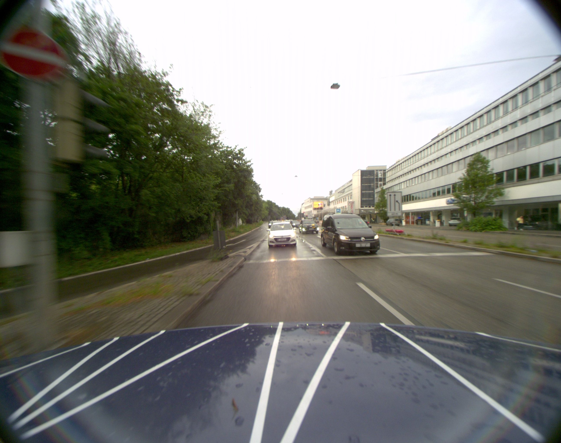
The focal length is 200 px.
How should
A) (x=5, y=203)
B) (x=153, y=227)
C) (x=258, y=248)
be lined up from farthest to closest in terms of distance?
(x=153, y=227)
(x=258, y=248)
(x=5, y=203)

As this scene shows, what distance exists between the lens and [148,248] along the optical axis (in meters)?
13.3

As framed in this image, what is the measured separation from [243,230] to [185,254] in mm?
18171

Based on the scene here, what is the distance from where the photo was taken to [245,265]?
7668mm

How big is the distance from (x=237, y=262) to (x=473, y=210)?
99.9ft

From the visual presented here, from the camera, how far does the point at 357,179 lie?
235 ft

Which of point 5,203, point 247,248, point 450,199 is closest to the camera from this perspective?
point 5,203

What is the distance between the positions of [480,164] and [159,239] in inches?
1428

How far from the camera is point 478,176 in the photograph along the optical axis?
23585mm

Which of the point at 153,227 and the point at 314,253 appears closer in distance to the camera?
the point at 314,253

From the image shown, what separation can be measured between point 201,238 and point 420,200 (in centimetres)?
4399

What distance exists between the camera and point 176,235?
17.6 m

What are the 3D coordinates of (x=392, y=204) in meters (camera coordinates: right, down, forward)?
(9.03, -1.55, 16.09)

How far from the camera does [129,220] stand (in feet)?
34.5

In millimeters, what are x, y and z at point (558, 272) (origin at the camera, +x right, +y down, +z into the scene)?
(7754, 1365, 5518)

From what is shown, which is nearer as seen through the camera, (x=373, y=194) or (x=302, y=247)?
(x=302, y=247)

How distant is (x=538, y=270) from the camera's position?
578cm

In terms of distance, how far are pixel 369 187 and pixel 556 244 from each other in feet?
202

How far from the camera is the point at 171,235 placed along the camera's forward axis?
1725 cm

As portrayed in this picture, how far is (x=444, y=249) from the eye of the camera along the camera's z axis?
9.43 meters

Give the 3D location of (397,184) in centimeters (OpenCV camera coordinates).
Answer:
(3099, -1038, 5276)

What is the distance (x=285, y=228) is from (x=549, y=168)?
31.4m

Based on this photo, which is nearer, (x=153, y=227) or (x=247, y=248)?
(x=247, y=248)
